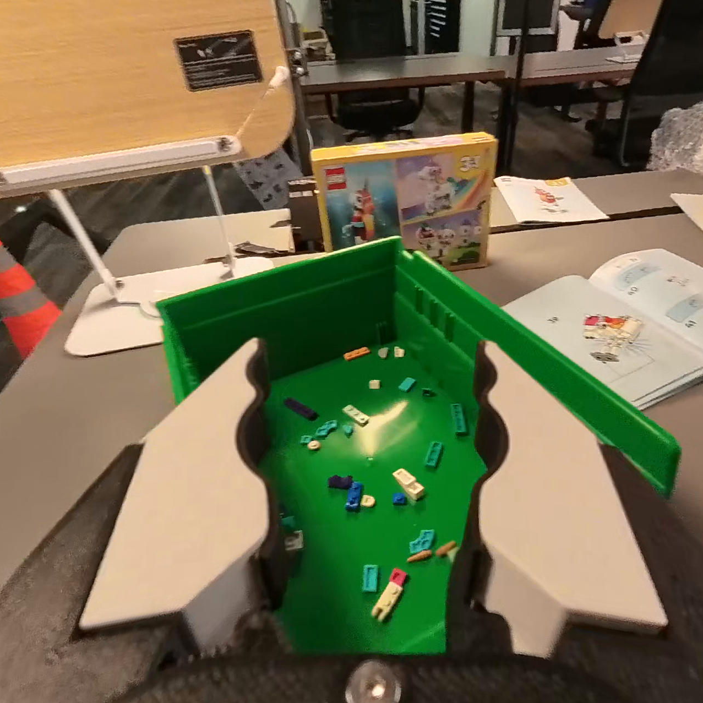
From the lens, the open instruction booklet @ column 650, row 333 is about 40.0 cm away.
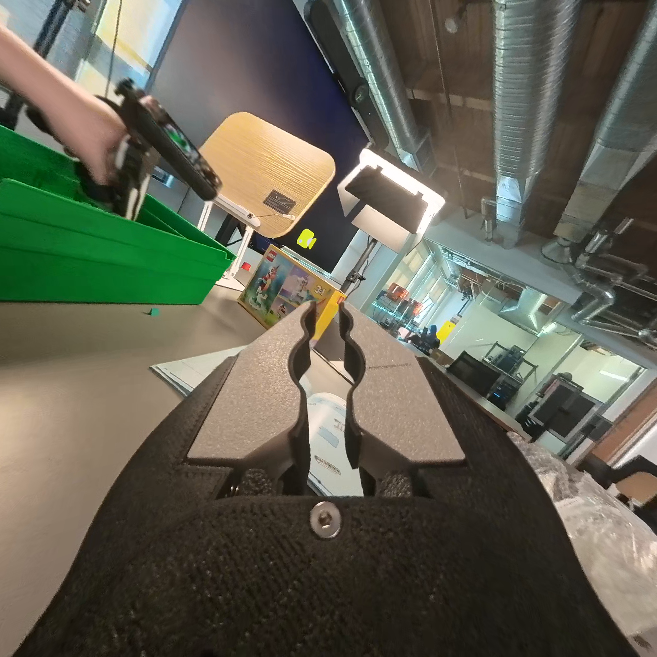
From the lens, the grey table @ column 71, row 373 is about 20.5 cm away.
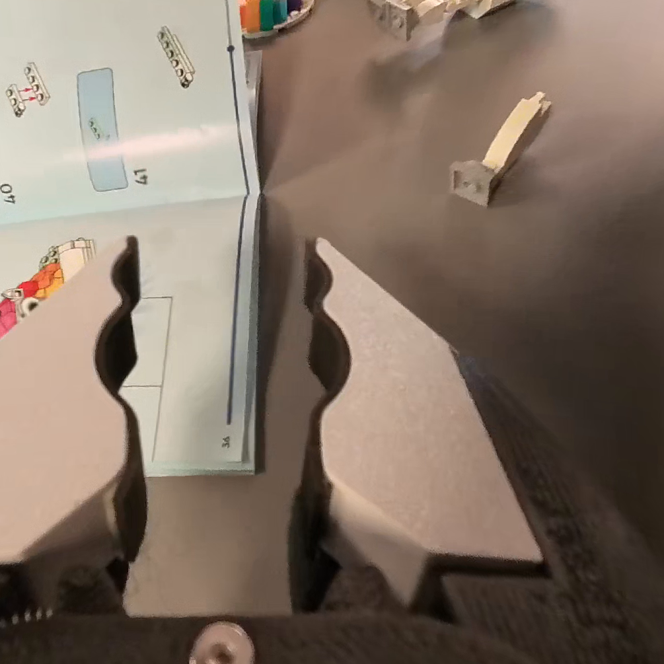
From the lens, the open light-blue instruction booklet @ column 74, row 129 is about 22.1 cm away.
